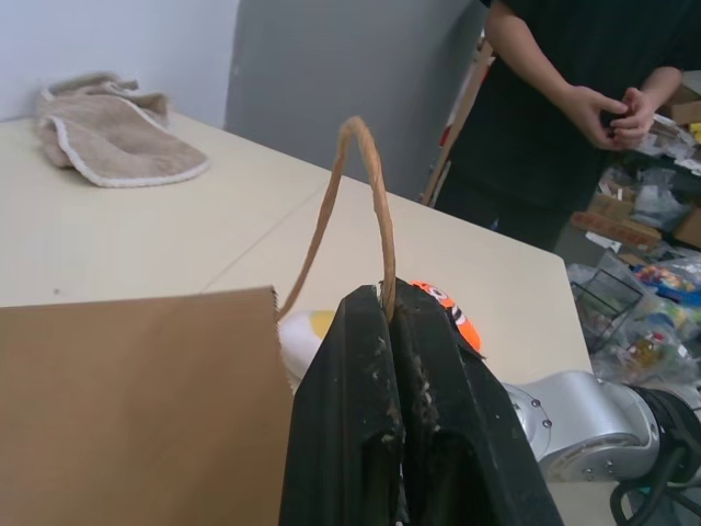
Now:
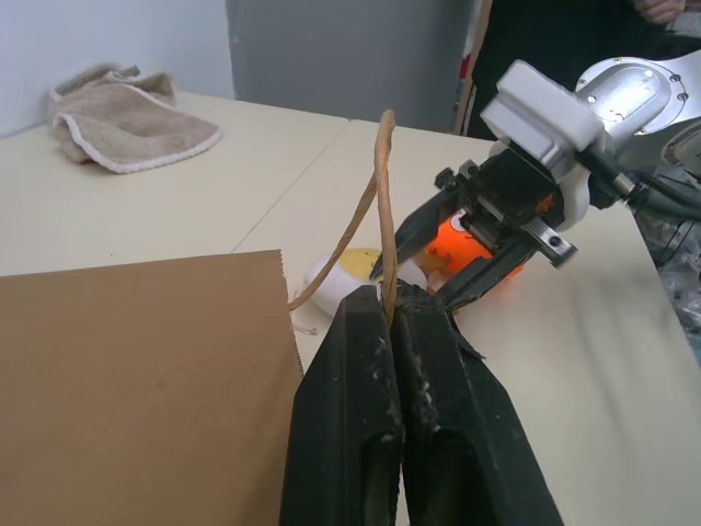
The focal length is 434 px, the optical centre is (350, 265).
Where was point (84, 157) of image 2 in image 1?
[67, 163]
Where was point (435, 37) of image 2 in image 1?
[424, 111]
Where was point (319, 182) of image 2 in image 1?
[297, 232]
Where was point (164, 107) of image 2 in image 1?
[157, 128]
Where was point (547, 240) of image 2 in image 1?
moved
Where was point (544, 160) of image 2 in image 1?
moved
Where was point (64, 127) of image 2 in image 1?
[51, 129]
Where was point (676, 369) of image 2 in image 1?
hidden
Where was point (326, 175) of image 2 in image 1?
[305, 227]
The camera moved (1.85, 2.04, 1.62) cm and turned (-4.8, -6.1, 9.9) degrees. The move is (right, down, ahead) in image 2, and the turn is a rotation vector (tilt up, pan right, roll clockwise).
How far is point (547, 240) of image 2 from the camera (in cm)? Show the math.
Match in image 1: it moved, so can't triangulate
Estimated depth: about 22.1 cm
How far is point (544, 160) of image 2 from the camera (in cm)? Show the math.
Match in image 1: it moved, so can't triangulate
Estimated depth: about 17.3 cm
